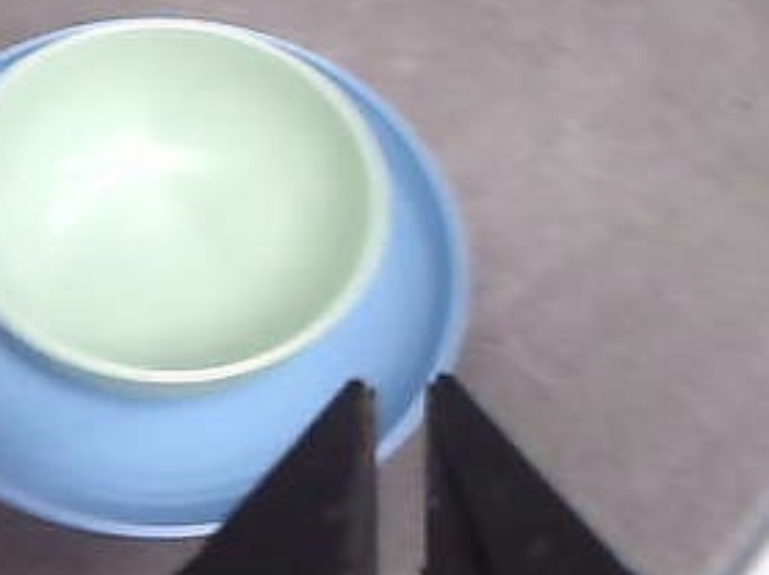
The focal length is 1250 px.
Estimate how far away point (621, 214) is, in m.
0.501
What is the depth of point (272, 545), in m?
0.089
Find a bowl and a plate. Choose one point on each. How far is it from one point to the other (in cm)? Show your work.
Bowl: at (164, 194), depth ~ 45.1 cm
Plate: at (65, 446), depth ~ 38.4 cm
Difference across the image ~ 7.5 cm
Depth difference = 45.1 - 38.4 = 6.7 cm
Distance = sqrt(difference across the image**2 + depth difference**2) = sqrt(7.5**2 + 6.7**2) = 10.1 cm
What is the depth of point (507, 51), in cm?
54.1
